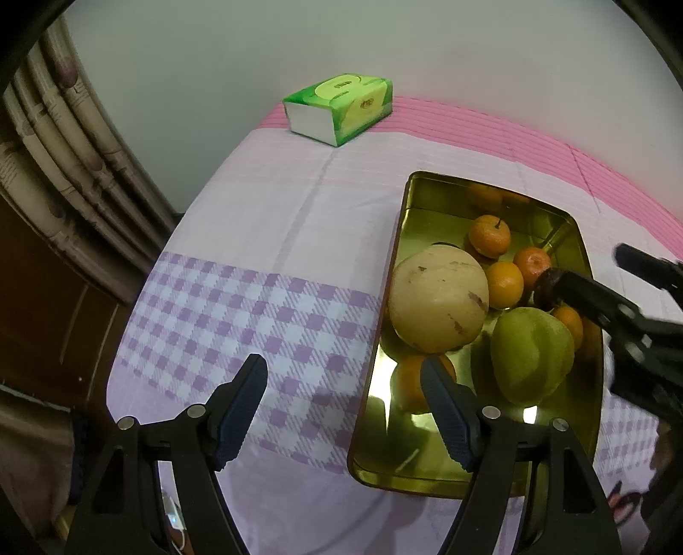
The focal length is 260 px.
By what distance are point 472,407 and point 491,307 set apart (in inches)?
5.07

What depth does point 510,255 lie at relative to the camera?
20.8 cm

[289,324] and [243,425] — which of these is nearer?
[243,425]

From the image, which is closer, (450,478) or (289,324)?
(450,478)

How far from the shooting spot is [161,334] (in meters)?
0.20

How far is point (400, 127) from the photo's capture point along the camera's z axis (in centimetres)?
31.0

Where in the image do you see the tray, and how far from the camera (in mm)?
[384,384], 171 mm

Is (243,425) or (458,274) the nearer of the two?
(243,425)

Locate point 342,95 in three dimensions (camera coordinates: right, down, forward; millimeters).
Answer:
(0, -235, 257)

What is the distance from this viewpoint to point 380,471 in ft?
0.47

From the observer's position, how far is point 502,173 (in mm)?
260

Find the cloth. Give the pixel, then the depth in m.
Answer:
(255, 311), 0.205 m

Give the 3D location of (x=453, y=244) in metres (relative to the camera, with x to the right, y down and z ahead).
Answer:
(0.099, -0.040, 0.218)

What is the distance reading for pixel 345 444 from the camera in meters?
0.15

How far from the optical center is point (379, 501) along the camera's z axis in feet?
0.44

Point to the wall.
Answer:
(298, 38)

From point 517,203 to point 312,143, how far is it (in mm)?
256

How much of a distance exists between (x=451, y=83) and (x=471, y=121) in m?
0.08

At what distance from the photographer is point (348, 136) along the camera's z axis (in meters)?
0.29

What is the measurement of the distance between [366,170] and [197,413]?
276mm
